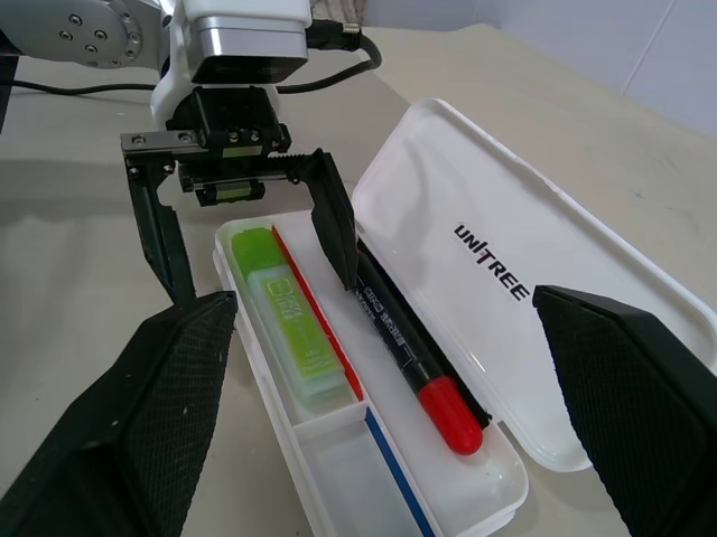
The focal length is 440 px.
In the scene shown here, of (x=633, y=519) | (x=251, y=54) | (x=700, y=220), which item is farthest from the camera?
(x=700, y=220)

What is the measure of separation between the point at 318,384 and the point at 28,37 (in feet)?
0.737

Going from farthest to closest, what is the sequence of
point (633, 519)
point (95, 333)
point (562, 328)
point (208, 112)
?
point (95, 333) → point (208, 112) → point (562, 328) → point (633, 519)

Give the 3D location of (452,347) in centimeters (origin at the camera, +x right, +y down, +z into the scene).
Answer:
(4.9, 4.0, 21.9)

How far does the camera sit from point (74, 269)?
0.813ft

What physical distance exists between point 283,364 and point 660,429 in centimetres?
17.0

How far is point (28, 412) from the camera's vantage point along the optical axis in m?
0.189

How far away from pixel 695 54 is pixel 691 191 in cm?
23.6

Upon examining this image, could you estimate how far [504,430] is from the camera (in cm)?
20.4

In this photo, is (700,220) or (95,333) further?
(700,220)

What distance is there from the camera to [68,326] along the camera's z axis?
0.221 m

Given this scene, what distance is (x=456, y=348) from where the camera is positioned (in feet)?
0.719

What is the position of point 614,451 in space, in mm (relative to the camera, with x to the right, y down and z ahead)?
(43, 30, 72)

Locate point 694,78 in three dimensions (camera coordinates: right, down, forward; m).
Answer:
(0.424, -0.234, 0.546)

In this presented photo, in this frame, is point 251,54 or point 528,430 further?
point 528,430

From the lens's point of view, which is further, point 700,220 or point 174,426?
point 700,220

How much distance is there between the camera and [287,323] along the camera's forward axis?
22.0 centimetres

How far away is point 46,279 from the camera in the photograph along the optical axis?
0.239m

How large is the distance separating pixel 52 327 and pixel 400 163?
0.670 ft

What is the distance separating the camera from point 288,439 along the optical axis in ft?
0.607

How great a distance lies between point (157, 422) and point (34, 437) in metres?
0.166

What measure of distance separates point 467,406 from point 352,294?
0.296ft

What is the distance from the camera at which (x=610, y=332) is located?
2.92 inches
